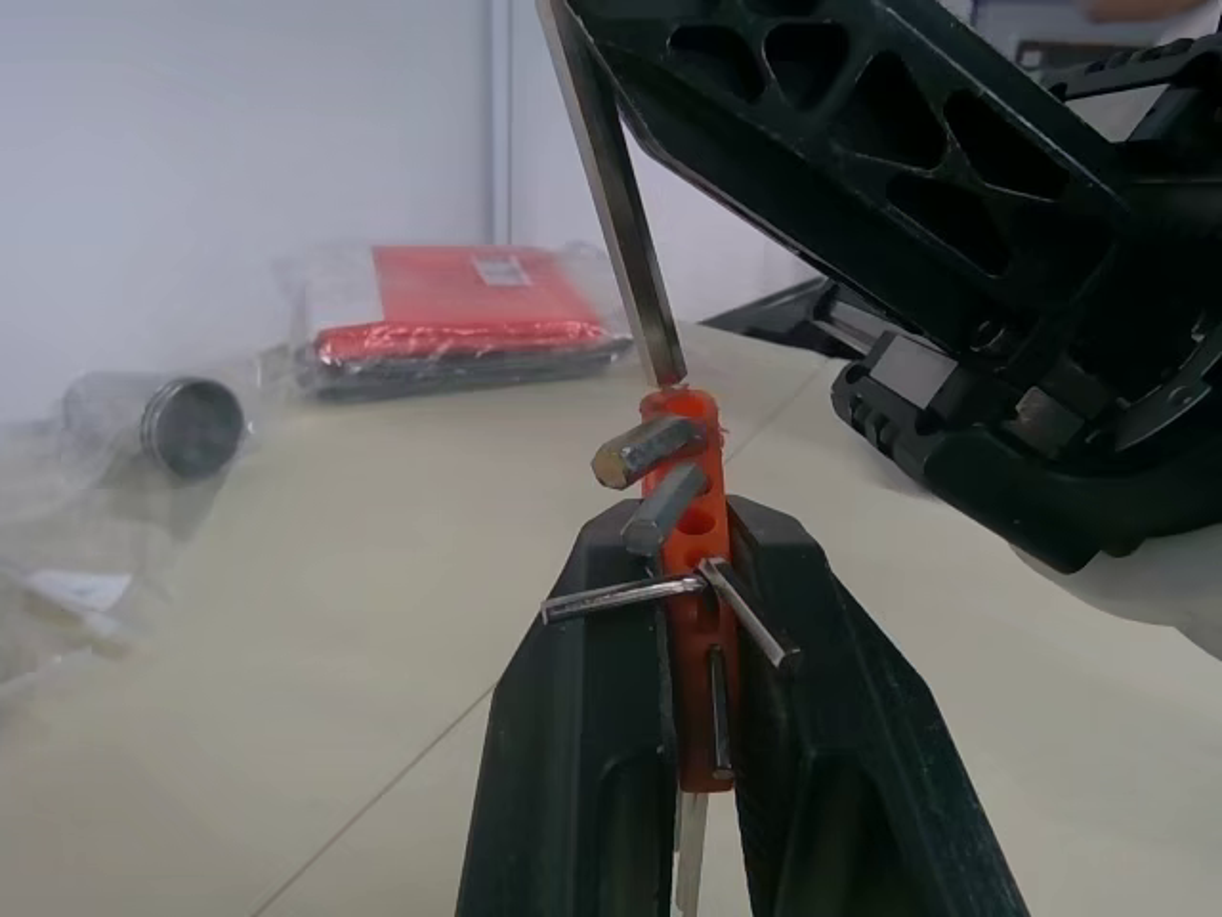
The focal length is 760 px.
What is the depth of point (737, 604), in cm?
7.0
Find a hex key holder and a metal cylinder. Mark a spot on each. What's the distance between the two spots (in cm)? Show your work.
Hex key holder: pixel (686, 501), depth ~ 7.9 cm
Metal cylinder: pixel (182, 423), depth ~ 41.2 cm
Offset across the image ~ 24.4 cm
Depth offset = 41.2 - 7.9 = 33.3 cm
Distance = sqrt(offset across the image**2 + depth offset**2) = sqrt(24.4**2 + 33.3**2) = 41.3 cm
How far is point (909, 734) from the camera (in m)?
0.060
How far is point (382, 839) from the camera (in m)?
0.246
